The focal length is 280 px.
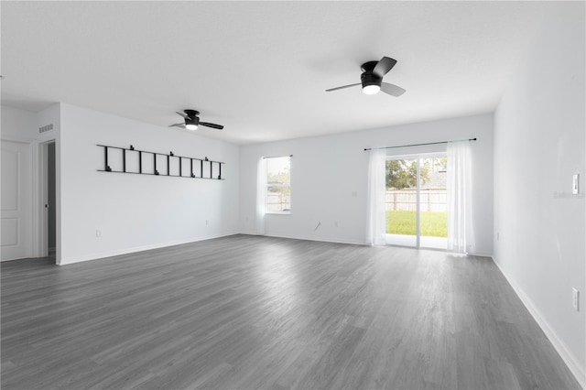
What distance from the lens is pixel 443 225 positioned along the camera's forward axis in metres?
5.64

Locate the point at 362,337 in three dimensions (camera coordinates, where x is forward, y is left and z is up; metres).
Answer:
(2.15, -0.53, -1.10)

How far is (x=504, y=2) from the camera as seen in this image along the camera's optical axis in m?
2.17

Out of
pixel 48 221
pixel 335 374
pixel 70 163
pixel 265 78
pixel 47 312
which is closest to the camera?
pixel 335 374

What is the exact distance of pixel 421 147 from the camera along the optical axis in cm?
577

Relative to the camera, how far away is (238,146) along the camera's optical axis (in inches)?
324

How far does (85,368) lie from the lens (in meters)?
1.76

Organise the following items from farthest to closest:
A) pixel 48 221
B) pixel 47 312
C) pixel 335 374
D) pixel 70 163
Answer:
pixel 48 221 → pixel 70 163 → pixel 47 312 → pixel 335 374

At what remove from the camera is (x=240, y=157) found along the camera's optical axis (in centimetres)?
830

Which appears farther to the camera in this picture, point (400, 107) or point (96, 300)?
point (400, 107)

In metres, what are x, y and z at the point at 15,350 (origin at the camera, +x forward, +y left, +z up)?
(1.97, 1.97, -1.10)

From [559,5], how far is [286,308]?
328 centimetres

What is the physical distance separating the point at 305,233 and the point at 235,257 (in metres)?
2.58

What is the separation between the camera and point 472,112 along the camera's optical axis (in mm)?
5047

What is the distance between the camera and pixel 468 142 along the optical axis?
5293 mm

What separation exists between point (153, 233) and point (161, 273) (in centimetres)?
227

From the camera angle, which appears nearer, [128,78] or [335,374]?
[335,374]

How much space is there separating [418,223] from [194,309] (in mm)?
4808

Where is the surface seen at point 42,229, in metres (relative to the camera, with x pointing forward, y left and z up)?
(5.15, 4.63, -0.63)

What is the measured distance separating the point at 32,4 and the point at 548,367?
4524 mm

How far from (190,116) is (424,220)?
16.4 ft

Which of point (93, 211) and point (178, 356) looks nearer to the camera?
point (178, 356)

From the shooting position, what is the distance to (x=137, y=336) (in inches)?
85.4
